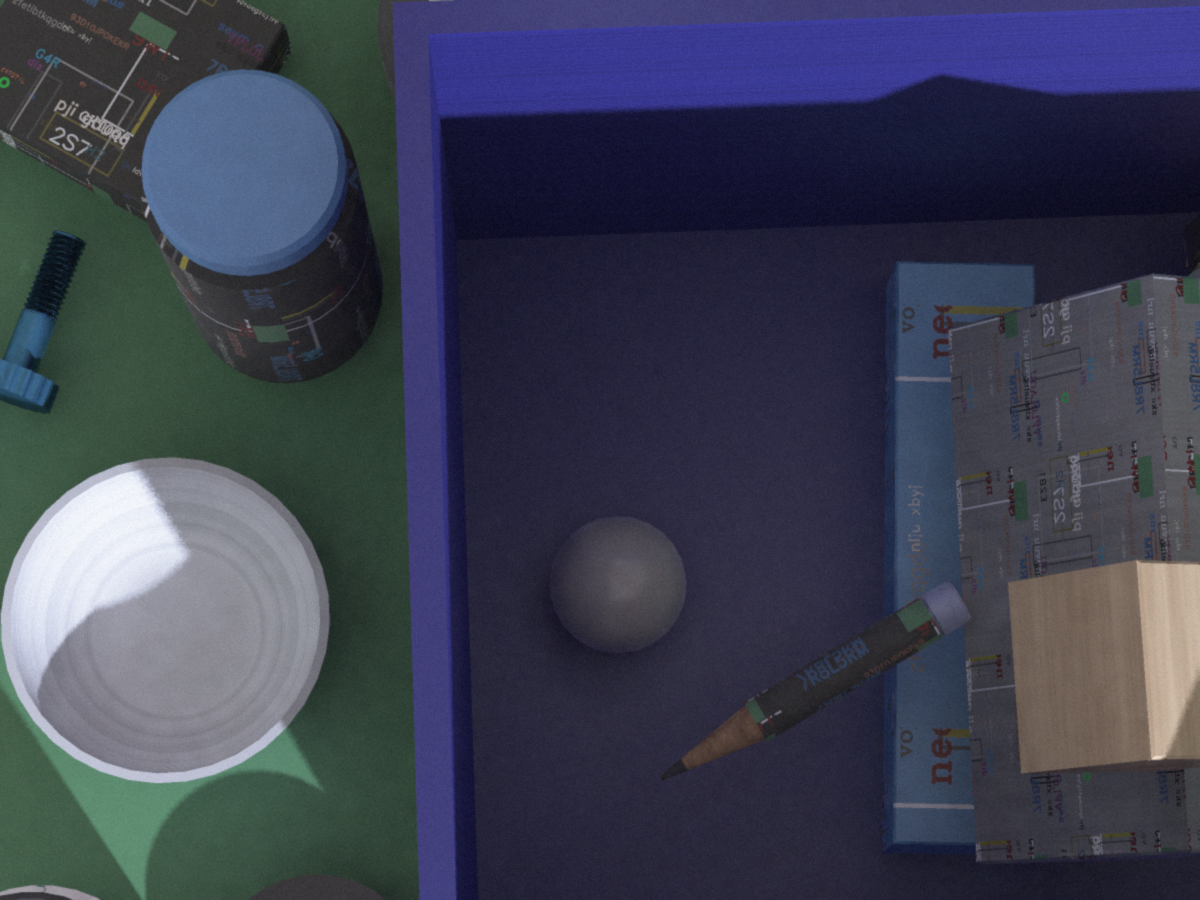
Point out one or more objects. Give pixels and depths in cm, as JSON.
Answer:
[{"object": "box", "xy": [1064, 497], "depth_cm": 99.1}, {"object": "bolt", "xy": [39, 327], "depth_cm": 109.5}]

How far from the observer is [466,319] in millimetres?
1113

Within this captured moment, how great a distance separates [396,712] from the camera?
109.2 cm

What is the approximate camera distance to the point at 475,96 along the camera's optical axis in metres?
0.962

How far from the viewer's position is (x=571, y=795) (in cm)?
108.4

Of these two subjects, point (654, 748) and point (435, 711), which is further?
point (654, 748)

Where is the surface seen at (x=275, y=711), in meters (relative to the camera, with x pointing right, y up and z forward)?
(-0.102, -0.082, 1.072)

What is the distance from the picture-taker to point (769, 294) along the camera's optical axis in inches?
43.91

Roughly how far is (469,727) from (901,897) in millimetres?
149

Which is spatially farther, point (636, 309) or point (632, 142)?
point (636, 309)

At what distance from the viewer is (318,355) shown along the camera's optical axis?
107.8cm

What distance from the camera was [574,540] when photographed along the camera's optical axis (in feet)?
3.500

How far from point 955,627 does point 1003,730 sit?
34 millimetres

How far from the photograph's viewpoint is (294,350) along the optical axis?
3.482 ft

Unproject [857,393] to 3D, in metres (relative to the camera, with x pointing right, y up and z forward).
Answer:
(0.083, 0.018, 1.109)

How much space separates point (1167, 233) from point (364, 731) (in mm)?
308

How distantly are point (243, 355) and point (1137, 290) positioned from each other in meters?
0.284
